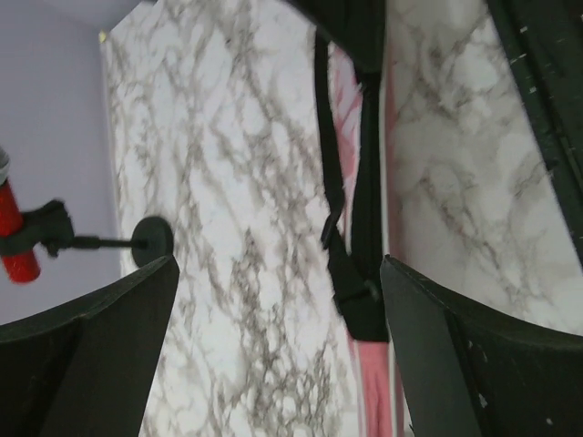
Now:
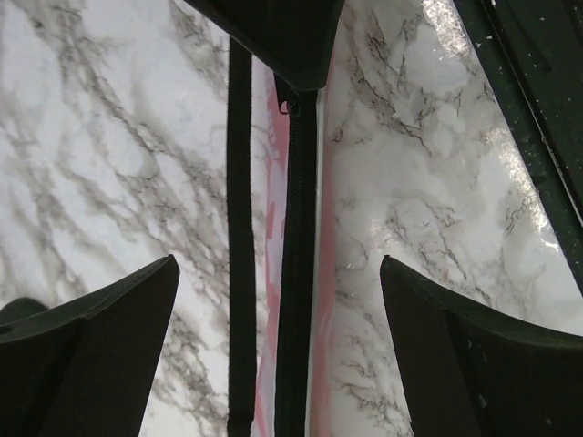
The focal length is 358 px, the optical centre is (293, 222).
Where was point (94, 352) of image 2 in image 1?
on the gripper
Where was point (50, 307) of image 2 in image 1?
[171, 224]
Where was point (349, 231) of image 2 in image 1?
[391, 186]
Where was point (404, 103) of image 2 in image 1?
[447, 95]
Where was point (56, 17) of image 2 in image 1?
[240, 36]
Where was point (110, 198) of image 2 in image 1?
[234, 150]
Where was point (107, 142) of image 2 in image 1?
[245, 112]
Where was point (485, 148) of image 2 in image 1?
[506, 130]
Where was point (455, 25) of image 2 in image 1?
[494, 44]
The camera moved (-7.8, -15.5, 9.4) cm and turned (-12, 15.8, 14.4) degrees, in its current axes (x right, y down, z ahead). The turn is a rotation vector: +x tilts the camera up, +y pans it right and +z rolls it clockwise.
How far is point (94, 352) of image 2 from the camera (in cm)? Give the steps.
Same point in image 1: it moves with the camera, so can't triangulate
Depth: about 8.9 cm
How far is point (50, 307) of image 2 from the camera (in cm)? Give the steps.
Same point in image 1: (171, 224)
Lens distortion: small
Without the rotation = (171, 224) rotated by (12, -15.8, -14.4) degrees = (39, 192)
Parallax in y = 192 - 307 = -115 px
Pixels from centre = 192 - 222 = -30 px
Depth = (focal length * move down - pixels from centre * move ahead) / parallax = (358 * (-15.5) - (-30) * 9.4) / (-115) = (-5549 - (-282)) / (-115) = -5267 / (-115) = 45.8 cm
